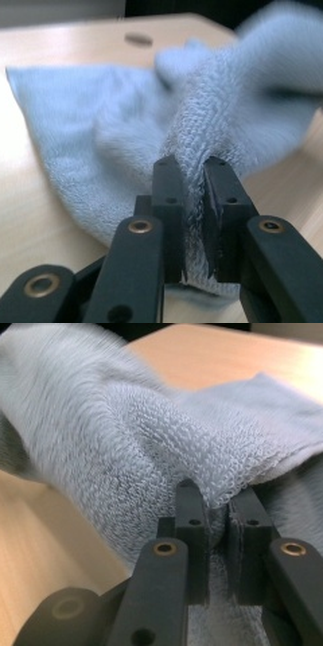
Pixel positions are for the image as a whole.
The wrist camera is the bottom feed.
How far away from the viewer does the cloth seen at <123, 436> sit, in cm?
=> 12.5
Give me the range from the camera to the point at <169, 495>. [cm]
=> 11.1
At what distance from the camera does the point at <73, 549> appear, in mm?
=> 241
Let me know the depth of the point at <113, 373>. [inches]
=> 6.7
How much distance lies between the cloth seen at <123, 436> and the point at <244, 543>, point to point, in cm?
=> 7.2
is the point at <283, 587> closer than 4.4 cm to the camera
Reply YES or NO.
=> NO
